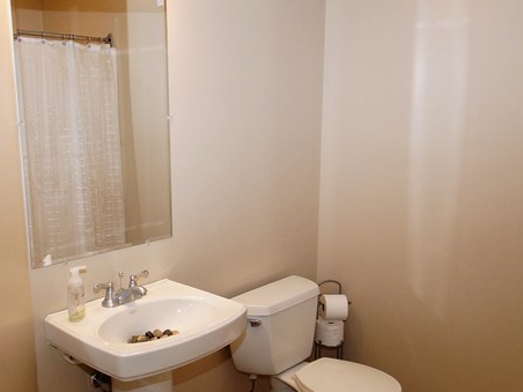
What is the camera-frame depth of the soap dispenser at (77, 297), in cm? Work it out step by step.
Edge pixels: (76, 266), (76, 322)
True size across the line of sight ≈ 17.8 cm
Size in the image = 322 − 266 = 56 px
Focal length ≈ 520 px
Distance = focal length × true size ÷ size in the image = 520 × 17.8 ÷ 56 = 165.3 cm
